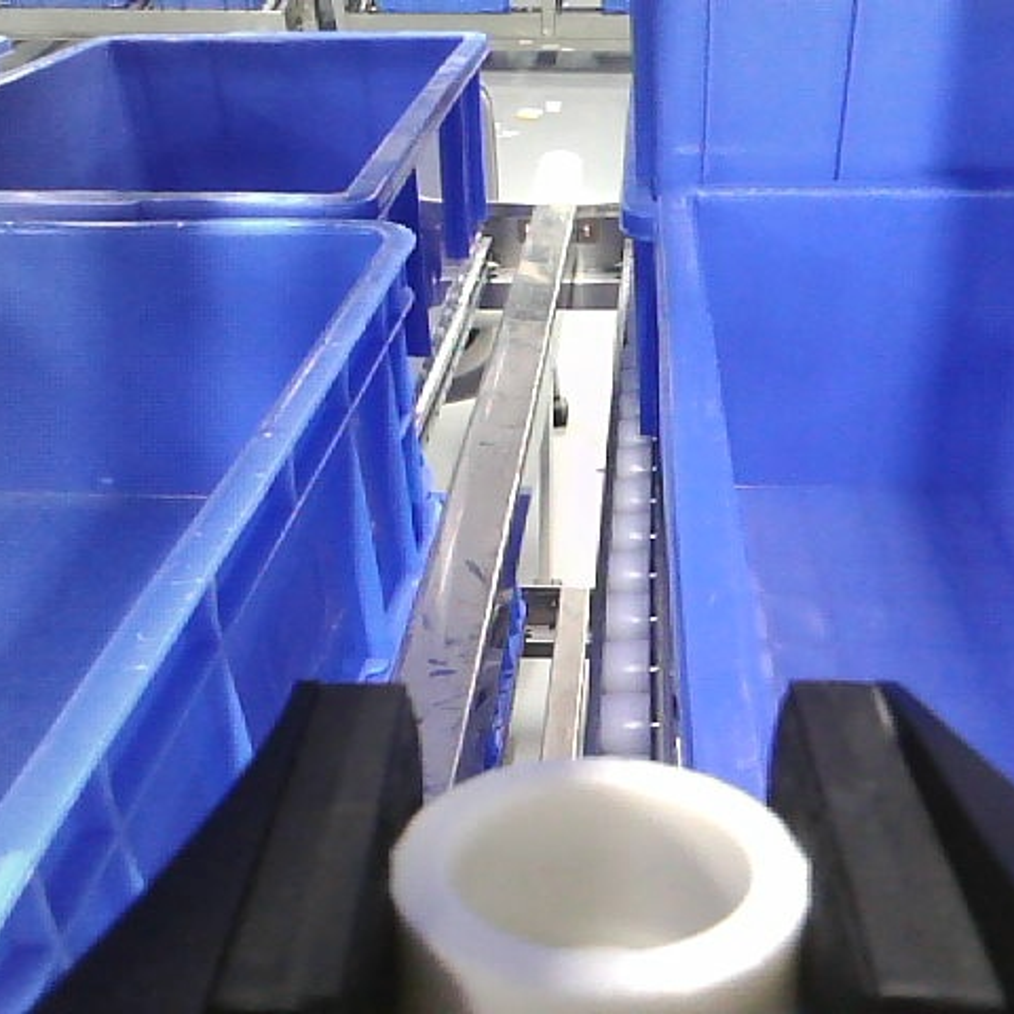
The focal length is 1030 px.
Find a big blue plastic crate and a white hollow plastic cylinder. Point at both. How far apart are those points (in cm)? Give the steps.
Big blue plastic crate: at (176, 508), depth: about 56.5 cm
White hollow plastic cylinder: at (603, 886), depth: about 10.0 cm
Difference across the image: about 22.7 cm
Depth difference = 56.5 - 10.0 = 46.5 cm
Total distance = sqrt(difference across the image^2 + depth difference^2) = sqrt(22.7^2 + 46.5^2) = 51.7 cm
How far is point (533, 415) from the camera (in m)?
0.63
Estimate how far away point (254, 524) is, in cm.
30.4
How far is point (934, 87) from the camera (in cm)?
47.9
